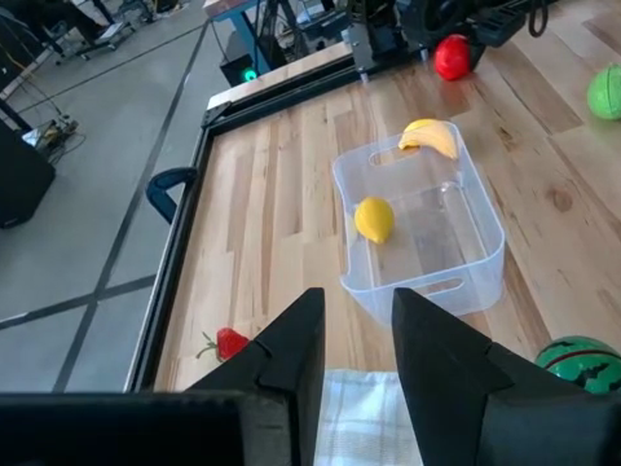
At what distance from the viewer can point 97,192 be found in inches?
128.73

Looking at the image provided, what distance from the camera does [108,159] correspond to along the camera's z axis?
3.60 metres

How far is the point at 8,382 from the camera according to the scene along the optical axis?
217.4 centimetres

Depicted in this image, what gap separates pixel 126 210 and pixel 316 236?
2640mm

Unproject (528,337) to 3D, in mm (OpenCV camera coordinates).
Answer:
(186, 89, 347)

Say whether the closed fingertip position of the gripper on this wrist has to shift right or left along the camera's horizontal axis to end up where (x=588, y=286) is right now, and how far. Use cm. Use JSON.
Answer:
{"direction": "right", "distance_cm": 22.7}

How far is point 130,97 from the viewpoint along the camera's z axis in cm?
447.5

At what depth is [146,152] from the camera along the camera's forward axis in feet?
11.03

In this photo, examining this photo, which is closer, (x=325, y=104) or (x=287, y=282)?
(x=287, y=282)

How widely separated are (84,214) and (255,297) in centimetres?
302.9

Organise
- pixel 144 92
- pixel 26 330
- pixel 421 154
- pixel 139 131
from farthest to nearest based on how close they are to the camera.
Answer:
pixel 144 92, pixel 139 131, pixel 26 330, pixel 421 154

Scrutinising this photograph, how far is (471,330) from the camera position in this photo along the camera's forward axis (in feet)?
0.26

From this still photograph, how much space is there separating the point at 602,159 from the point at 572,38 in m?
0.26

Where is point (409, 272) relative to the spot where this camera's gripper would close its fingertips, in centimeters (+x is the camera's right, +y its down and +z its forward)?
(9.1, 2.2, 33.4)

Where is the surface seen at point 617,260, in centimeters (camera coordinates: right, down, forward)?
(27.2, 2.5, 35.5)

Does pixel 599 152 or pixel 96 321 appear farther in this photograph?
pixel 96 321

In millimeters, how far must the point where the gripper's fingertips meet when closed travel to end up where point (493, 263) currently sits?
258

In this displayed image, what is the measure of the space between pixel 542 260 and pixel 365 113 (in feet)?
1.29

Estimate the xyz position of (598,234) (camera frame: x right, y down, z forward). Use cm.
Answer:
(27.0, 0.2, 37.8)

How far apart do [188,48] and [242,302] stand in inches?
196.84

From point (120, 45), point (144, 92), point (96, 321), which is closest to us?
point (96, 321)

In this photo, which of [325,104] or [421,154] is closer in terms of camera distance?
[421,154]

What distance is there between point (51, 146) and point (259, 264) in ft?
15.00

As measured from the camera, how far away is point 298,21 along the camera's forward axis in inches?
103.83

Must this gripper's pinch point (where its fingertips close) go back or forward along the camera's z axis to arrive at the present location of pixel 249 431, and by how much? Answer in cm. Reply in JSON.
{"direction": "back", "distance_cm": 7.1}

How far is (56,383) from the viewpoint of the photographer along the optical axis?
2002 millimetres

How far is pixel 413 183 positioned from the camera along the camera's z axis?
530mm
